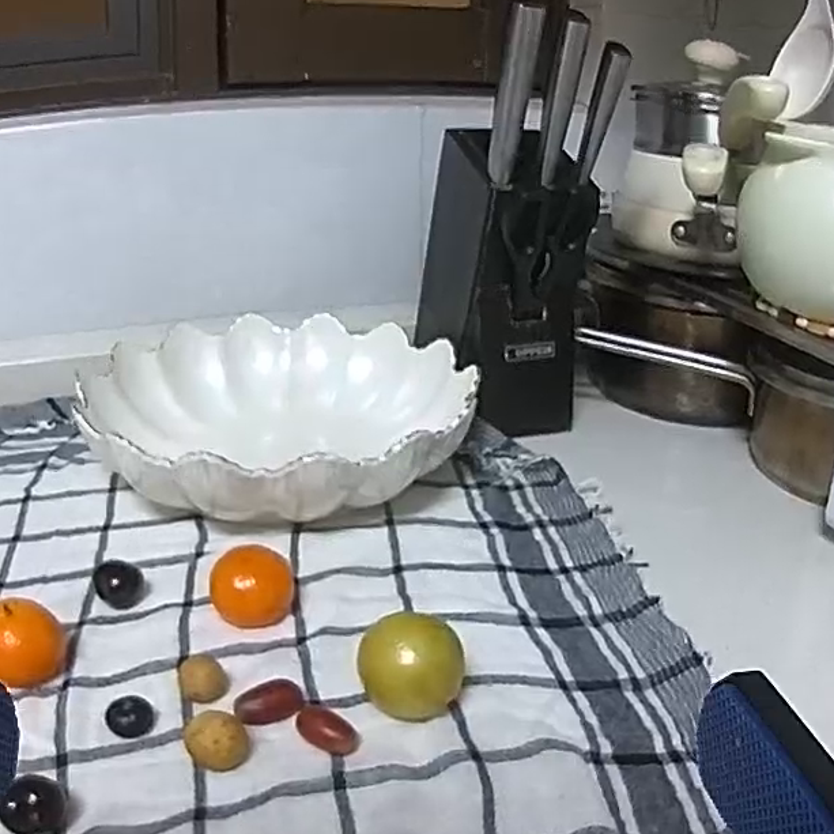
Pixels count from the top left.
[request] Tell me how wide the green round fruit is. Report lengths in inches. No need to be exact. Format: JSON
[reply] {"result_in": 2}
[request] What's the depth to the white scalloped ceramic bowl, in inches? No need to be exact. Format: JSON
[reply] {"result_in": 26}
